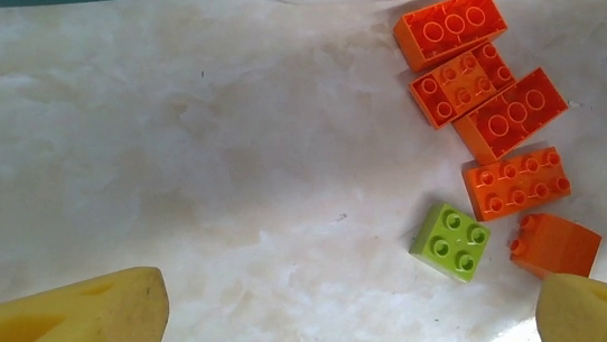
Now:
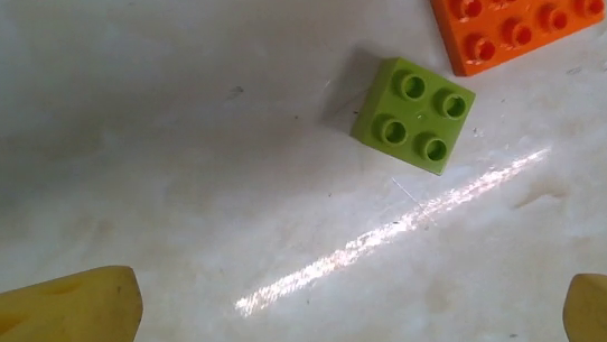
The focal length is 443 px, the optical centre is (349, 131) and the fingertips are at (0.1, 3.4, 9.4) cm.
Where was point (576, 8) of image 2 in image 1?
[551, 184]
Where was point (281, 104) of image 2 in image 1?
[368, 228]
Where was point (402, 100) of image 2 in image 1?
[447, 228]
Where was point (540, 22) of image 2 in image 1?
[529, 191]
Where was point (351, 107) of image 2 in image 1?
[410, 234]
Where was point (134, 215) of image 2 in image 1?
[268, 291]
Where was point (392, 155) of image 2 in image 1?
[437, 268]
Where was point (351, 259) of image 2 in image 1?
out of view
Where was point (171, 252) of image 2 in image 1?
[287, 321]
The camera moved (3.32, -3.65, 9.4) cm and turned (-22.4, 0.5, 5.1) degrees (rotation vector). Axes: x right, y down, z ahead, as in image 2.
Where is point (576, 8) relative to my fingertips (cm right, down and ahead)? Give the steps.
Match in image 1: (551, 184)
Lens distortion: small
Corrected for the turn = (551, 184) rotated by (22.4, -0.5, -5.1) degrees = (550, -11)
Parallax in x = 550 - 576 = -26 px
Pixels from centre = 550 - 349 = 201 px
Depth = (focal length * move right - pixels from centre * move ahead) / parallax = (443 * 3.32 - 201 * 9.4) / (-26) = (1470.76 - 1889.4) / (-26) = -418.64 / (-26) = 16.1 cm
Right of the camera = (x - centre x) * depth / focal length = (576 - 349) * 16.1 / 443 = 8.2 cm
Down from the camera = (y - centre y) * depth / focal length = (8 - 131) * 16.1 / 443 = -4.5 cm
From the fingertips = (right, down, depth) - fingertips = (8.2, -4.5, 16.1) - (0.1, 3.4, 9.4) = (8.1, -7.9, 6.7) cm
Would the fingertips close on that exact spot? no
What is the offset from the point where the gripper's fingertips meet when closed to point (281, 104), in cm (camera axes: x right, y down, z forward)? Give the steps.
Match in image 1: (368, 228)
Lens distortion: small
Corrected for the turn = (368, 228) rotated by (22.4, -0.5, -5.1) degrees = (365, 51)
Parallax in x = 365 - 281 = 84 px
Pixels from centre = 365 - 349 = 16 px
Depth = (focal length * move right - pixels from centre * move ahead) / parallax = (443 * 3.32 - 16 * 9.4) / 84 = (1470.76 - 150.4) / 84 = 1320.36 / 84 = 15.7 cm
Right of the camera = (x - centre x) * depth / focal length = (281 - 349) * 15.7 / 443 = -2.4 cm
Down from the camera = (y - centre y) * depth / focal length = (104 - 131) * 15.7 / 443 = -1.0 cm
From the fingertips = (right, down, depth) - fingertips = (-2.4, -1.0, 15.7) - (0.1, 3.4, 9.4) = (-2.5, -4.4, 6.3) cm
Would the fingertips close on that exact spot? no
